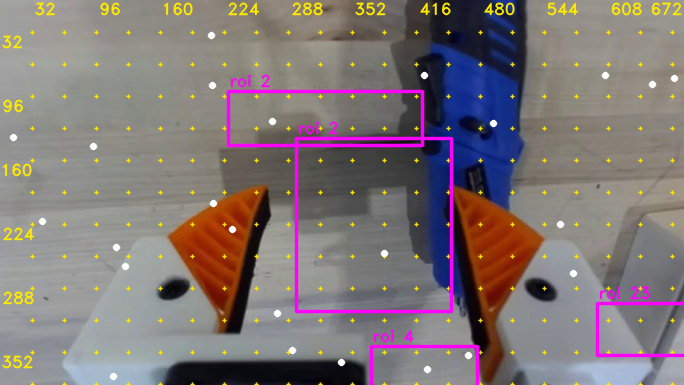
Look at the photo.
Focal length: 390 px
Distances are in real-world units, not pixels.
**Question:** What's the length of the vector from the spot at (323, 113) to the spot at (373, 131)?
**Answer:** approx 31 mm

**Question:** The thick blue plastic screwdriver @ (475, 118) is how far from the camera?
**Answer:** Estimated at 192 mm.

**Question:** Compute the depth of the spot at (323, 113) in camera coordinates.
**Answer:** I'd estimate 220 mm.

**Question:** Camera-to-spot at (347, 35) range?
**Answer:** 205 mm from the camera.

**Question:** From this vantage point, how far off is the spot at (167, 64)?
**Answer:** 202 mm, roughly.

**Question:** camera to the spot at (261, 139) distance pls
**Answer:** I'd estimate 222 mm.

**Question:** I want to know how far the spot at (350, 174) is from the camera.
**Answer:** It's roughly 236 mm from the lens.

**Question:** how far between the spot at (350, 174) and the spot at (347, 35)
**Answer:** approx 79 mm

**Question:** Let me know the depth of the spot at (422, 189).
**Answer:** The depth is 245 mm.

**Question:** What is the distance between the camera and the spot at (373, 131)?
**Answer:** I'd say 227 mm.

